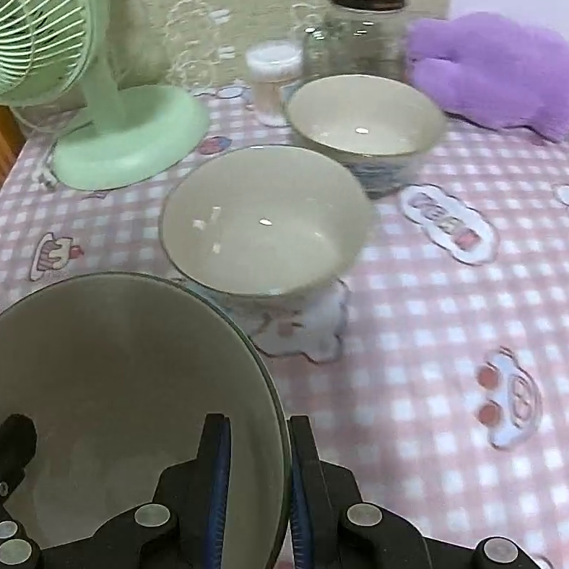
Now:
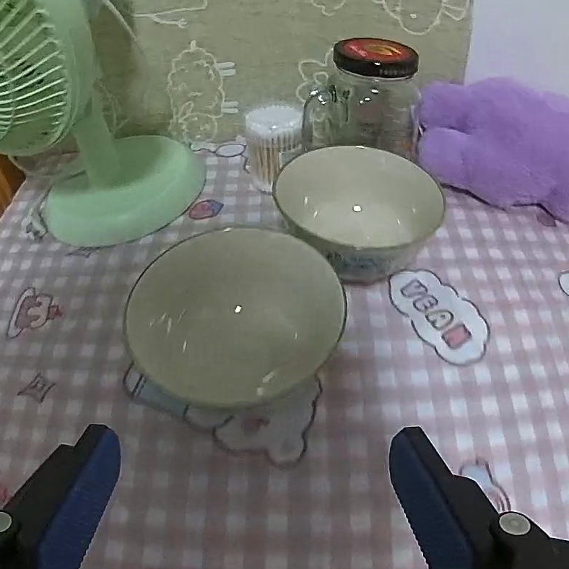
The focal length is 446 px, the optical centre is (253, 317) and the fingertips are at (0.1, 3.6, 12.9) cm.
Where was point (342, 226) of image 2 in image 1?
[351, 144]
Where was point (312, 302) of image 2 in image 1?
[335, 204]
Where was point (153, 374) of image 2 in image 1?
[196, 274]
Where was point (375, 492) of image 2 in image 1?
[411, 382]
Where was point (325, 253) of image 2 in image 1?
[342, 163]
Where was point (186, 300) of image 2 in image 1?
[218, 207]
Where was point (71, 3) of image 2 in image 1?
out of view
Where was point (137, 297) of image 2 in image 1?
[170, 211]
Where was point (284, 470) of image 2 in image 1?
[323, 368]
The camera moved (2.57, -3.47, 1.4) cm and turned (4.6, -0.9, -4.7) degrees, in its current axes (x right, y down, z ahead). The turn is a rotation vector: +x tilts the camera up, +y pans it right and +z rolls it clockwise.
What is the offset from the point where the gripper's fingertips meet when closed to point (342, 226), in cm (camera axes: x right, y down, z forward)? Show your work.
Same point in image 1: (351, 144)
Lens distortion: too large to triangulate
Depth by eye ≈ 34.5 cm
Right of the camera ≈ 7.1 cm
Down from the camera ≈ -7.3 cm
Offset = (right, down, depth) − fingertips = (7.1, -7.3, 34.5) − (0.1, 3.6, 12.9) = (7.0, -10.9, 21.6) cm
If I closed now, would that point be between the fingertips? no
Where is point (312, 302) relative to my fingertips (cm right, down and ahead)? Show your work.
Same point in image 1: (335, 204)
Lens distortion: small
With the camera's turn undone = (335, 204) rotated by (-4.6, 0.9, 4.7) degrees = (348, 248)
Disparity in y = 248 − 302 = -54 px
Pixels from centre = 248 − 317 = -69 px
Depth = (focal length × move down − pixels from centre × move ahead) / disparity = (446 × (-3.47) − (-69) × 1.4) / (-54) = (-1547.62 − (-96.6)) / (-54) = -1451.02 / (-54) = 26.9 cm
Right of the camera = (x − centre x) × depth / focal length = (312 − 253) × 26.9 / 446 = 3.6 cm
Down from the camera = (y − centre y) × depth / focal length = (302 − 317) × 26.9 / 446 = -0.9 cm
Offset = (right, down, depth) − fingertips = (3.6, -0.9, 26.9) − (0.1, 3.6, 12.9) = (3.5, -4.5, 14.0) cm
If I closed now, would that point be between the fingertips? no
